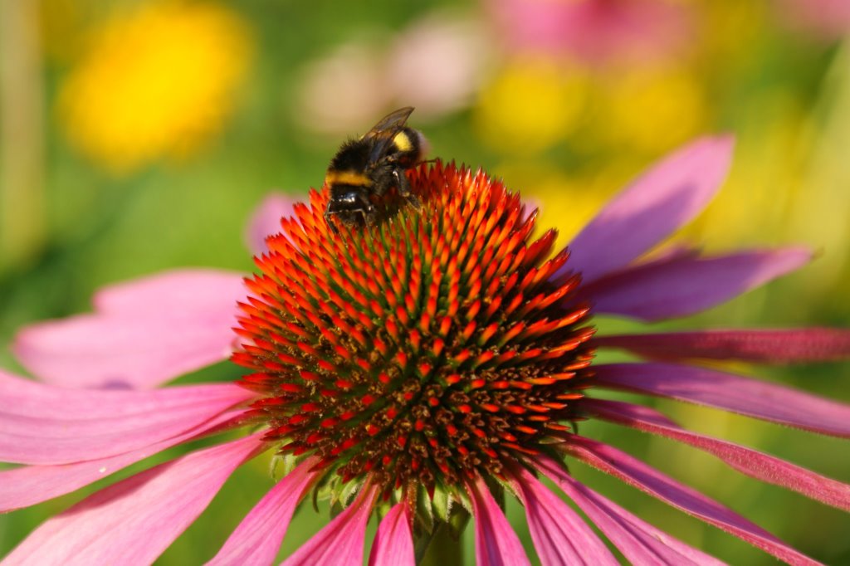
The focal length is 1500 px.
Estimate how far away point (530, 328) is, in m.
0.148
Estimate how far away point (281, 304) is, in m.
0.154
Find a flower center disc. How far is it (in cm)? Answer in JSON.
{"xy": [415, 338], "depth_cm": 14.6}
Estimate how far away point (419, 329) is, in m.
0.148
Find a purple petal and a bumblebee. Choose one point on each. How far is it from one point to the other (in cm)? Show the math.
Purple petal: pixel (680, 497), depth ≈ 14.2 cm
Bumblebee: pixel (374, 173), depth ≈ 15.5 cm
Gap across the image ≈ 4.3 cm
Depth gap = 15.5 - 14.2 = 1.3 cm
Straight-line distance = √(gap across the image² + depth gap²) = √(4.3² + 1.3²) = 4.5 cm
